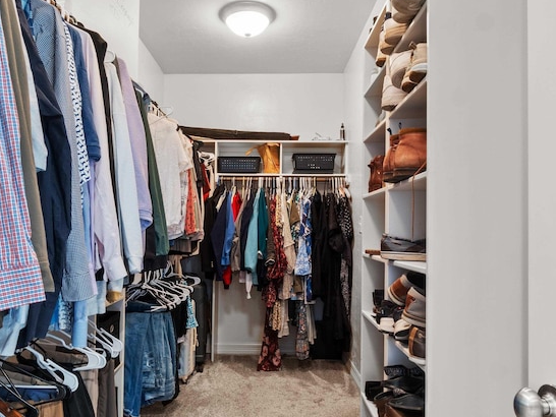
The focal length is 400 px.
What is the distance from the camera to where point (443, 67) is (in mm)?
1004

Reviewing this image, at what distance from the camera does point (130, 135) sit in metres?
1.35

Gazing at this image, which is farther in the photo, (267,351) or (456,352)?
(267,351)

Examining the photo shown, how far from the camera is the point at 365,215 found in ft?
6.86

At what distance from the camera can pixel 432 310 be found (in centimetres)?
102

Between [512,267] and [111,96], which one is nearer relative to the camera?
[512,267]

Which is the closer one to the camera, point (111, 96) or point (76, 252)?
point (76, 252)

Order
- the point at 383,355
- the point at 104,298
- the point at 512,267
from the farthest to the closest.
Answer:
the point at 383,355
the point at 104,298
the point at 512,267

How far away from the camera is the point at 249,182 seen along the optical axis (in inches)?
140

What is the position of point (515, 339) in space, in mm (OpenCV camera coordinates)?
(441, 244, 759)

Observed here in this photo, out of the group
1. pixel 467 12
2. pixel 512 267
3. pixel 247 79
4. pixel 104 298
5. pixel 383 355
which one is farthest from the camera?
pixel 247 79

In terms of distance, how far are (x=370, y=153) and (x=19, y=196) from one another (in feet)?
5.70

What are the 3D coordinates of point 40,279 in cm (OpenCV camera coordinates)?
(-41, 12, 67)

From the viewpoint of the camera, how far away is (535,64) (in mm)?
599

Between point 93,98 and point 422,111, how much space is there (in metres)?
1.22

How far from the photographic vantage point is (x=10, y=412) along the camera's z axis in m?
0.92

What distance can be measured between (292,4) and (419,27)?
1510mm

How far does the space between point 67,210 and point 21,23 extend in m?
0.43

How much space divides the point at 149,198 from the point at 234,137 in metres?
2.37

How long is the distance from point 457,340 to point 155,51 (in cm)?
334

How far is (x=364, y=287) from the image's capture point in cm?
203

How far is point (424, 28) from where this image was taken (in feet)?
4.86

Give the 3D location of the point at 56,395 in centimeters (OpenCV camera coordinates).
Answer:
(-62, 53, 109)
